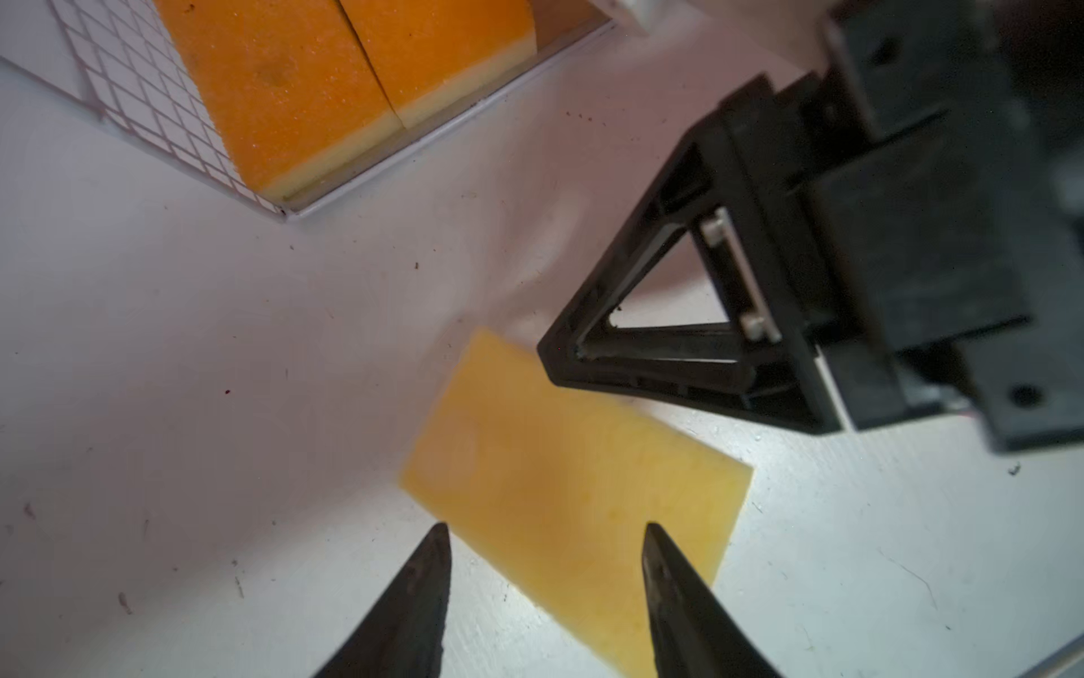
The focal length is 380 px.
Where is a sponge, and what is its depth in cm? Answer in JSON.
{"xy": [291, 95], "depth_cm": 15.8}
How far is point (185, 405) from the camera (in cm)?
18.7
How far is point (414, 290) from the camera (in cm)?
18.8
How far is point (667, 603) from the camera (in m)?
0.075
